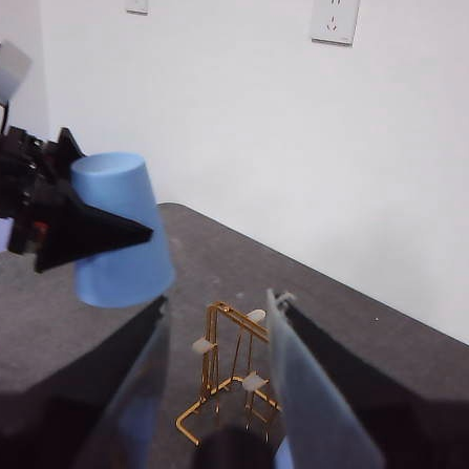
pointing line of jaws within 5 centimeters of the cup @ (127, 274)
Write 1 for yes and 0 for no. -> 0
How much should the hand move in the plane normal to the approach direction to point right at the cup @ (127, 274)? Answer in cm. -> left by 7.6 centimeters, then down by 9.9 centimeters
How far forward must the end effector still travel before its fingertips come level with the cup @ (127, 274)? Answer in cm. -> 20.4 centimeters
